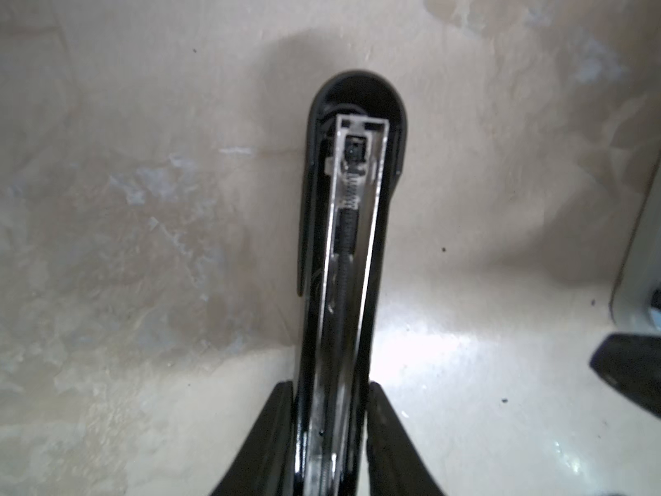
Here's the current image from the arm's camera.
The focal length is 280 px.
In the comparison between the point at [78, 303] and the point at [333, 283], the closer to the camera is the point at [333, 283].
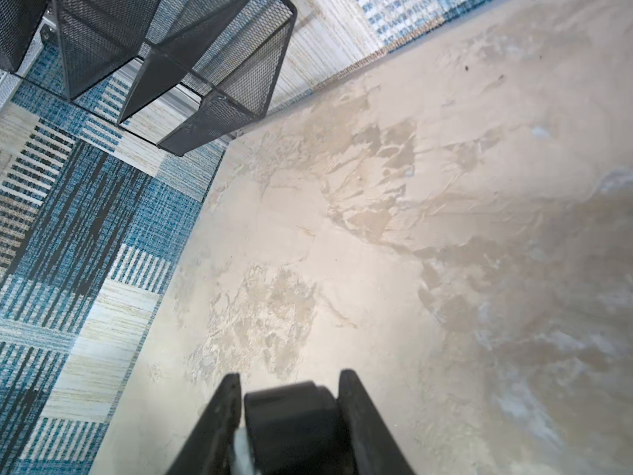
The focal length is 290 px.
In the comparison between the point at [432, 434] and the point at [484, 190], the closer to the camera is the point at [432, 434].
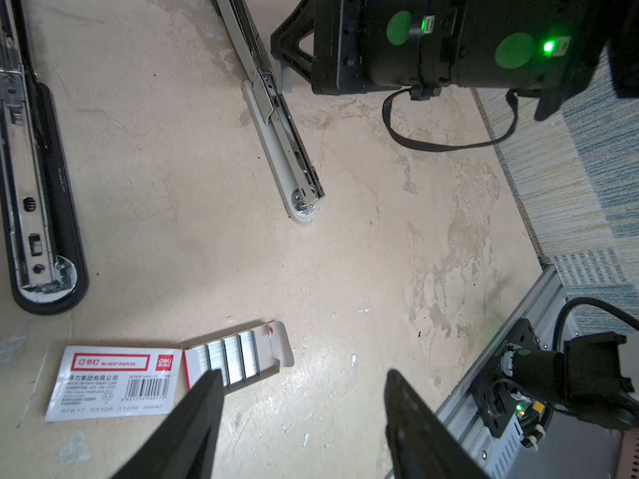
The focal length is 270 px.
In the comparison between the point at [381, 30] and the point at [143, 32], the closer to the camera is the point at [381, 30].
